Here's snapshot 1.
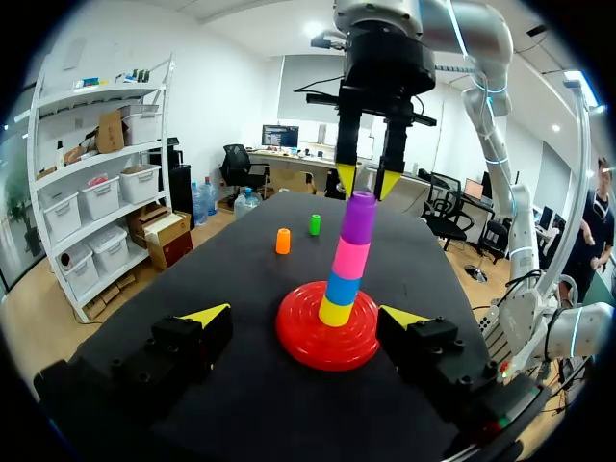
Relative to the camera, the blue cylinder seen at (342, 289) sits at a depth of 26 cm.
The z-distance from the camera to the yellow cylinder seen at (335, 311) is 27 cm.
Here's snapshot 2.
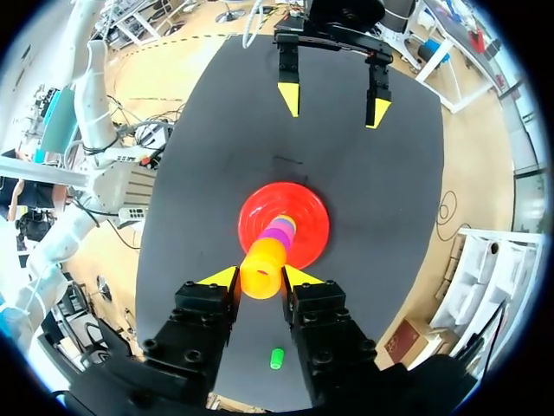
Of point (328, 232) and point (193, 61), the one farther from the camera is point (193, 61).
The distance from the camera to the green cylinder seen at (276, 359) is 30 cm.
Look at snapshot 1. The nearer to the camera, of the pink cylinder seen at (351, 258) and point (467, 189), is the pink cylinder seen at (351, 258).
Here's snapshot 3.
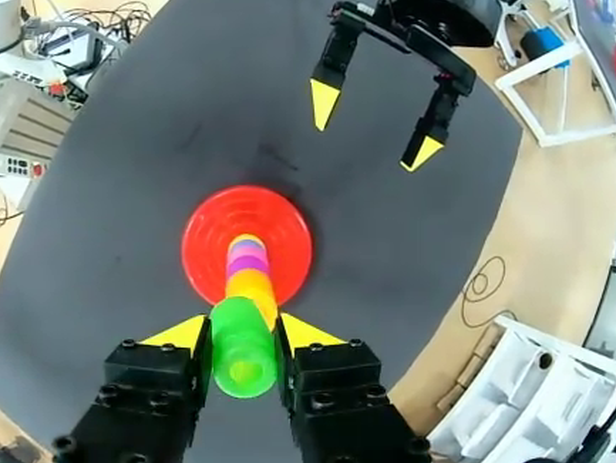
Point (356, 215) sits 42 cm from the camera.
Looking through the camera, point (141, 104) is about 35 cm away.
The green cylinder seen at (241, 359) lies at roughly 10 cm from the camera.
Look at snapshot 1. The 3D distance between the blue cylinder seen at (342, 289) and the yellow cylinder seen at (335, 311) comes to 4 cm.
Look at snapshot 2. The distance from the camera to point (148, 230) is 40 cm.
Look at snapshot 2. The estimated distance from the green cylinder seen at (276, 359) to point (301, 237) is 30 cm.
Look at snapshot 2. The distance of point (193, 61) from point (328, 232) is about 159 cm.
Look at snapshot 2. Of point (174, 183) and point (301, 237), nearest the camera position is point (301, 237).
